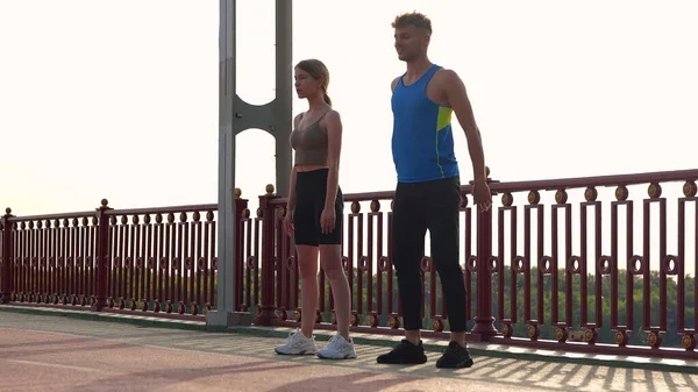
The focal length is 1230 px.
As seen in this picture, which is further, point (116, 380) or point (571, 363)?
point (571, 363)

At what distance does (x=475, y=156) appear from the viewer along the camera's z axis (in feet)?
21.9

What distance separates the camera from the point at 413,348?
706 cm

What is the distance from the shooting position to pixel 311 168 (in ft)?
24.5

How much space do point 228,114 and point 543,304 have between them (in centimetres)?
375

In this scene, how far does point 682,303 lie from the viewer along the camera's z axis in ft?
24.9

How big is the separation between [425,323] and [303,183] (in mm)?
3220

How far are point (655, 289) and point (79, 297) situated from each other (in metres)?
8.54

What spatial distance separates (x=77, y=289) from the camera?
15031mm

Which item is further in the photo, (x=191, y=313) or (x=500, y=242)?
(x=191, y=313)

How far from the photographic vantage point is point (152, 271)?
1327cm

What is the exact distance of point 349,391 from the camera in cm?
559

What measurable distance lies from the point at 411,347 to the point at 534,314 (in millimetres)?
2061

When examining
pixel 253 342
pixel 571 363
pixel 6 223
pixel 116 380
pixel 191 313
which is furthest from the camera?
pixel 6 223

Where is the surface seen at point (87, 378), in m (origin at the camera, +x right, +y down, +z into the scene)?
(-1.29, 0.91, 6.10)

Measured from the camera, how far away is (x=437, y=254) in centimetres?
686

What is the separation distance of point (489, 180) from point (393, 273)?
1.56 meters

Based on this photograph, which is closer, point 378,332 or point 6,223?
point 378,332

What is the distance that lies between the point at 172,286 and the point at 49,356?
5.28 meters

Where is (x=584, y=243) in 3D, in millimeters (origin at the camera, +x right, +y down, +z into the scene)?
(1597, 323, 8336)

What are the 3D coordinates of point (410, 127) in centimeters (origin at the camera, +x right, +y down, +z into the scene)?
(34, -38, 681)

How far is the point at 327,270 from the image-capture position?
7.46 metres

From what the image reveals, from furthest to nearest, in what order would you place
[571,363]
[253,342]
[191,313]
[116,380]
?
[191,313] → [253,342] → [571,363] → [116,380]
